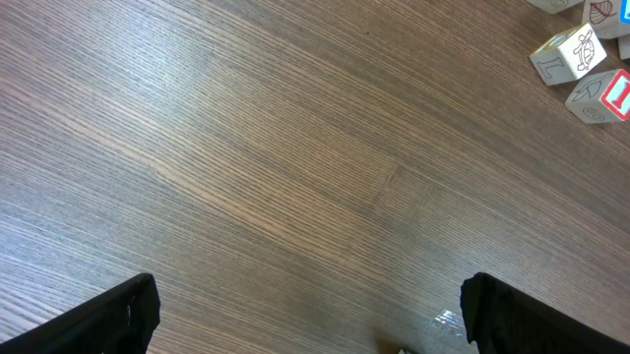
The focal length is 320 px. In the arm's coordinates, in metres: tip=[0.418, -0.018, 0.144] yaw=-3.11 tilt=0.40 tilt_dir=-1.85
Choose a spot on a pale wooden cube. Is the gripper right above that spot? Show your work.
Pale wooden cube: at (598, 101)
Where the gripper would land: (288, 205)
Error right in the picture ≈ 0.238 m
Error up in the picture ≈ 0.085 m
Picture right, in the arm's axes = (cos(yaw), sin(yaw)) = (cos(-3.11), sin(-3.11)) = (-1.000, -0.032)
Picture up, in the arm's axes = (-sin(yaw), cos(yaw)) = (0.032, -1.000)
Move = error right × picture right + error up × picture up = 0.238 × (-1.000, -0.032) + 0.085 × (0.032, -1.000) = (-0.235, -0.093) m
New position = tip + move = (0.418, -0.018) + (-0.235, -0.093) = (0.183, -0.111) m
Length of the move = √((-0.235)² + (-0.093)²) = 0.253 m
Lined up (within 0.02 m)? 0.253 ≥ 0.02, so no
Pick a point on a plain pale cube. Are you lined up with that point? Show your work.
Plain pale cube: at (572, 52)
Where the gripper would land: (288, 205)
Error right in the picture ≈ 0.208 m
Error up in the picture ≈ 0.118 m
Picture right, in the arm's axes = (cos(yaw), sin(yaw)) = (cos(-3.11), sin(-3.11)) = (-1.000, -0.032)
Picture up, in the arm's axes = (-sin(yaw), cos(yaw)) = (0.032, -1.000)
Move = error right × picture right + error up × picture up = 0.208 × (-1.000, -0.032) + 0.118 × (0.032, -1.000) = (-0.204, -0.125) m
New position = tip + move = (0.418, -0.018) + (-0.204, -0.125) = (0.214, -0.143) m
Length of the move = √((-0.204)² + (-0.125)²) = 0.239 m
Lined up (within 0.02 m)? 0.239 ≥ 0.02, so no
